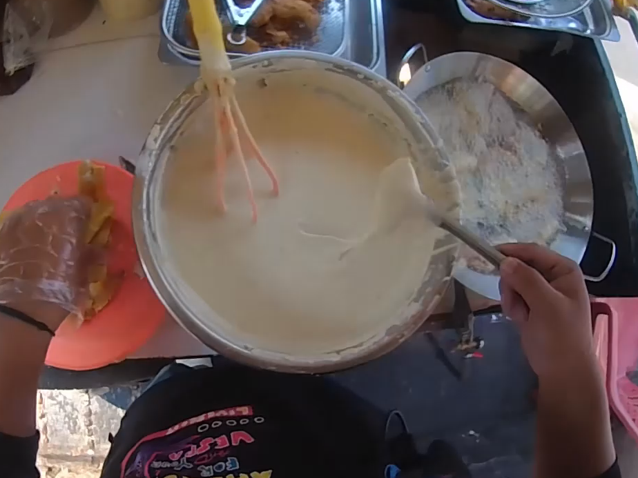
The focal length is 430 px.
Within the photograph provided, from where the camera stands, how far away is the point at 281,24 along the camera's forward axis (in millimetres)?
491

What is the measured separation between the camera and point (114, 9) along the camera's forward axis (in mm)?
438

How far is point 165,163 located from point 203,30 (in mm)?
127

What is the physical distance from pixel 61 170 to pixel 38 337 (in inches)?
7.95

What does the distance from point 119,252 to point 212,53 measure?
0.24 metres

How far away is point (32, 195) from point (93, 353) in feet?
0.61

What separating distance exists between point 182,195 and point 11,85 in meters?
0.29

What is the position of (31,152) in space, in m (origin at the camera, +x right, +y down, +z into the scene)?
(-0.345, -0.116, 0.424)

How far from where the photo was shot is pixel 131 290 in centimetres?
42.0

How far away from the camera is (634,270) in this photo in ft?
2.19

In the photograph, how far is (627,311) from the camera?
134.3cm

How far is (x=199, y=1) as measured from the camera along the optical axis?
12.24 inches

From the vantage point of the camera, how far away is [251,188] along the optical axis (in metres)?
0.39

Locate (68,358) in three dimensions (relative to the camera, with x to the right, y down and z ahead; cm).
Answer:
(-25.5, 11.8, 36.6)

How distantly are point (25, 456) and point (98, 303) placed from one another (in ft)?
0.59

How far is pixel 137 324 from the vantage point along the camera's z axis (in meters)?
0.39

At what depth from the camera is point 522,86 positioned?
628mm

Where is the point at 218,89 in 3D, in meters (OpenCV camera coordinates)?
(-0.085, -0.133, 0.350)
